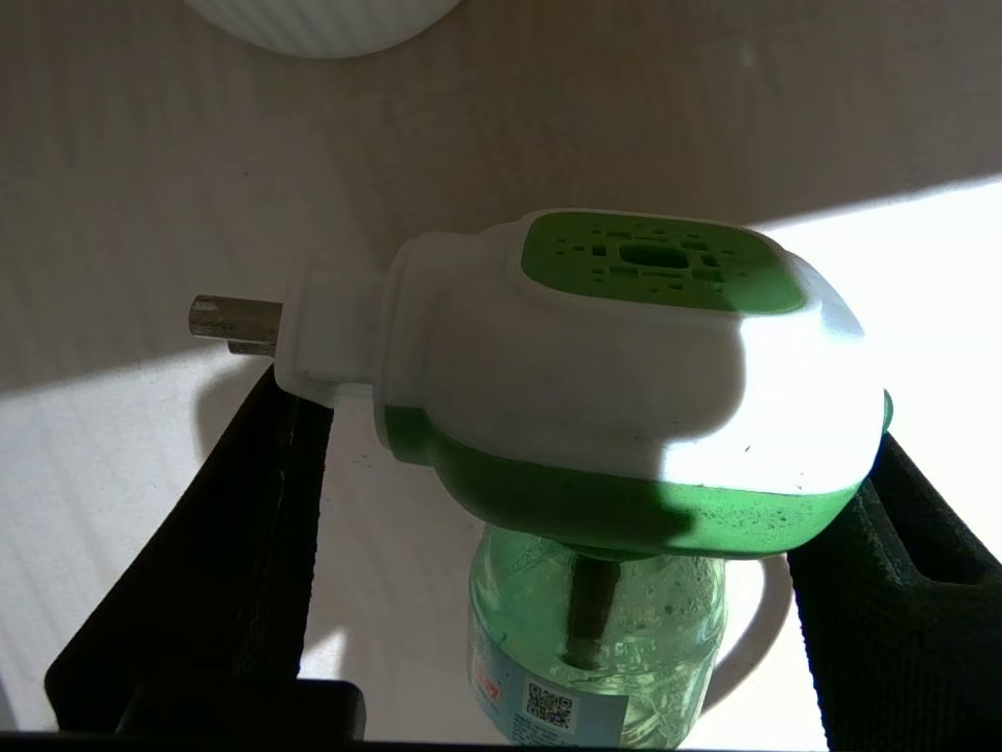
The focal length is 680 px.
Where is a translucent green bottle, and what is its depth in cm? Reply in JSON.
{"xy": [597, 630], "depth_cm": 11.2}
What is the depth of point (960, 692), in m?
0.072
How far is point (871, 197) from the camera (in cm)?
16.7
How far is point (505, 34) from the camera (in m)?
0.163
